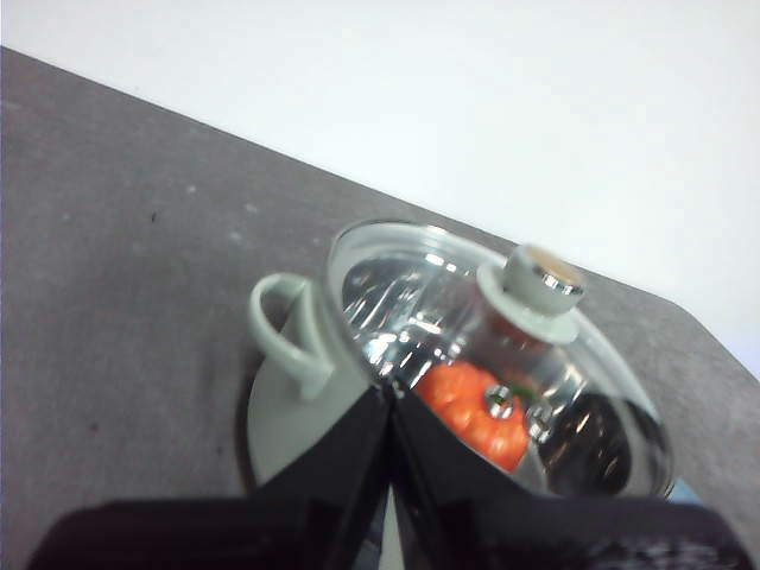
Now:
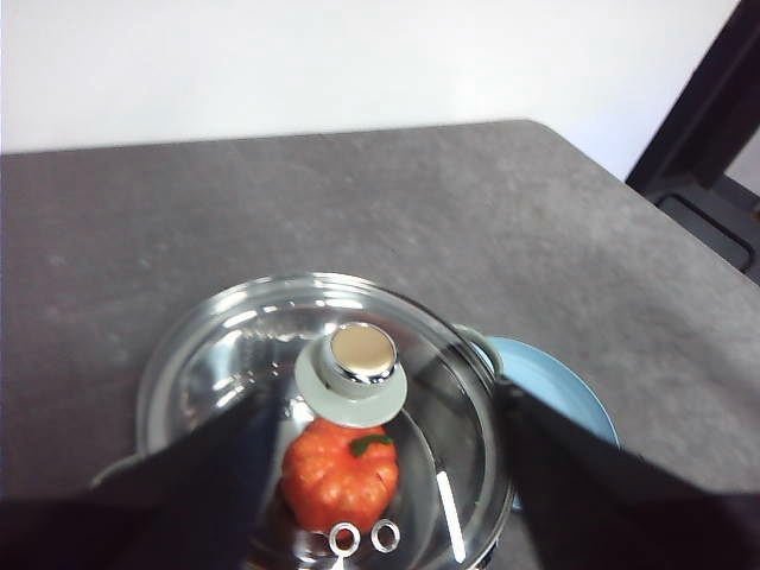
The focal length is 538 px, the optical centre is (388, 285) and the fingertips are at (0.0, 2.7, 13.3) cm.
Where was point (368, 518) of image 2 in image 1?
[492, 458]
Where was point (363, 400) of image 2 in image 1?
[534, 316]
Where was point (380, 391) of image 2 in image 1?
[553, 314]
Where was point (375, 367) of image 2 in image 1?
[562, 277]
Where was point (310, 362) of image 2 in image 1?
[489, 273]
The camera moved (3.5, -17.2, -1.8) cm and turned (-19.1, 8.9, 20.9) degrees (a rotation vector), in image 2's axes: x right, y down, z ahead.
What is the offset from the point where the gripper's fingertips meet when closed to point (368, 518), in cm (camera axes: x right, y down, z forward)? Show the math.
Match in image 1: (492, 458)
Lens distortion: small
Without the rotation = (492, 458) rotated by (19.1, -8.9, -20.9) degrees = (426, 244)
Parallax in y = 244 − 518 = -274 px
Pixels from centre = 244 − 285 = -41 px
Depth = (focal length × move down − pixels from centre × move ahead) ÷ parallax = (538 × (-17.2) − (-41) × (-1.8)) ÷ (-274) = (-9253.6 − 73.8) ÷ (-274) = -9327.4 ÷ (-274) = 34.0 cm
Right of the camera = (x − centre x) × depth ÷ focal length = (368 − 388) × 34.0 ÷ 538 = -1.3 cm
Down from the camera = (y − centre y) × depth ÷ focal length = (518 − 285) × 34.0 ÷ 538 = 14.7 cm
From the fingertips = (right, down, depth) − fingertips = (-1.3, 14.7, 34.0) − (0.0, 2.7, 13.3) = (-1.3, 12.0, 20.7) cm
Between the fingers? no
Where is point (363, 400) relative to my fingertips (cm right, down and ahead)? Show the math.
Match in image 1: (534, 316)
Lens distortion: small
Without the rotation = (534, 316) rotated by (19.1, -8.9, -20.9) degrees = (422, 97)
Parallax in y = 97 − 400 = -303 px
Pixels from centre = 97 − 285 = -188 px
Depth = (focal length × move down − pixels from centre × move ahead) ÷ parallax = (538 × (-17.2) − (-188) × (-1.8)) ÷ (-303) = (-9253.6 − 338.4) ÷ (-303) = -9592 ÷ (-303) = 31.7 cm
Right of the camera = (x − centre x) × depth ÷ focal length = (363 − 388) × 31.7 ÷ 538 = -1.5 cm
Down from the camera = (y − centre y) × depth ÷ focal length = (400 − 285) × 31.7 ÷ 538 = 6.8 cm
From the fingertips = (right, down, depth) − fingertips = (-1.5, 6.8, 31.7) − (0.0, 2.7, 13.3) = (-1.5, 4.1, 18.4) cm
Between the fingers? no
